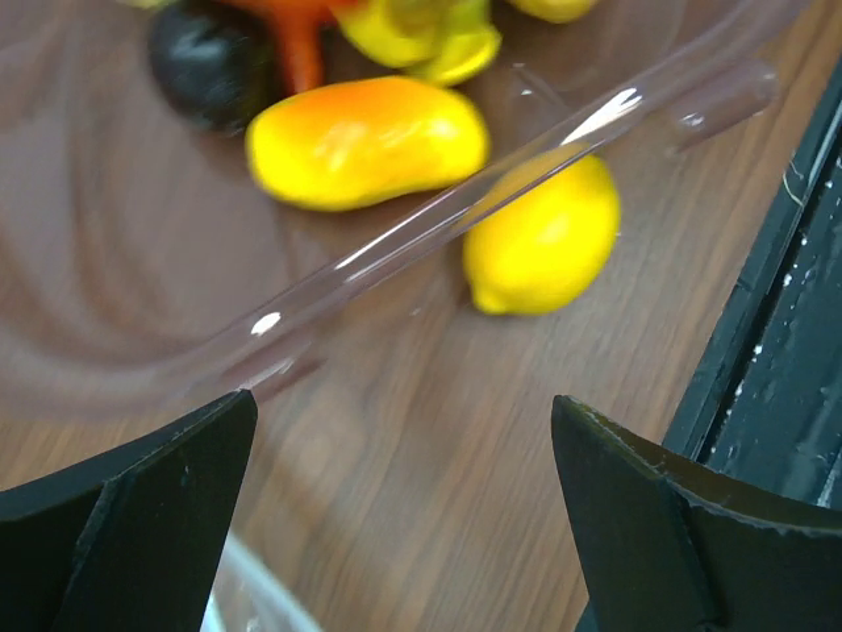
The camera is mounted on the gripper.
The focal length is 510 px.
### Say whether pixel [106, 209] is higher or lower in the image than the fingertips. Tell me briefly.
In the image, pixel [106, 209] appears higher than the fingertips.

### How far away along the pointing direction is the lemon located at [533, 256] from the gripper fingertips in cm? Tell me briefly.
9.4 cm in the pointing direction.

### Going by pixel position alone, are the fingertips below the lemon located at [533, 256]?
Yes.

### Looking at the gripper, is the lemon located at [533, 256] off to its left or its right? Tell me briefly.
right

